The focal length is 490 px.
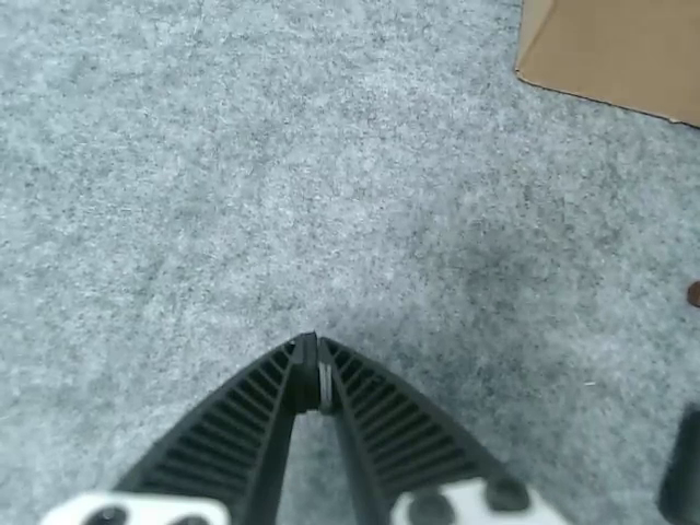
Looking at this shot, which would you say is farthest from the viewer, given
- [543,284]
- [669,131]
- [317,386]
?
[669,131]

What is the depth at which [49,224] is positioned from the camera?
0.16 m

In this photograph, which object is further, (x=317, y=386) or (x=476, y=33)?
(x=476, y=33)

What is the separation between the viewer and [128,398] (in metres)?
0.15

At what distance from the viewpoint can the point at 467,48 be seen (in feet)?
0.67

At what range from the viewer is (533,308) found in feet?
0.55

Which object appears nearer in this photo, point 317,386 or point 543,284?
point 317,386

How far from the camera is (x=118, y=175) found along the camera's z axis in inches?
6.66

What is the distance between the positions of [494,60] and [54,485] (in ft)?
0.70

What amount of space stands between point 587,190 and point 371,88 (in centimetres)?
9.1

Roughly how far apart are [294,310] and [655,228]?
0.14 m

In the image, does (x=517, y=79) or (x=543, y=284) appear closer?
(x=543, y=284)

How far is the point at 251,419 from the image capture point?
96 mm

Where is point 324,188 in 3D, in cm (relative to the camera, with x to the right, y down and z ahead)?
(-0.9, -2.6, 17.5)

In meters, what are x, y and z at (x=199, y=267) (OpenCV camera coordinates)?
(-0.049, 0.001, 0.162)

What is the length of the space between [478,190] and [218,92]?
4.05 inches

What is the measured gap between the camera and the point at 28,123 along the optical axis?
173 mm

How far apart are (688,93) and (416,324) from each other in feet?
0.45

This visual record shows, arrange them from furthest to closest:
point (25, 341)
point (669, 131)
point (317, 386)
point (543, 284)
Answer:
point (669, 131) > point (543, 284) > point (25, 341) > point (317, 386)

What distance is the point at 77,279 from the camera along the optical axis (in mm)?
156

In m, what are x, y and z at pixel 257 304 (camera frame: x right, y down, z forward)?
(-0.029, 0.013, 0.159)

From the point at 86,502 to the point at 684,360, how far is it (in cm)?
18.1

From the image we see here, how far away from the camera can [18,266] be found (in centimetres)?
15.6
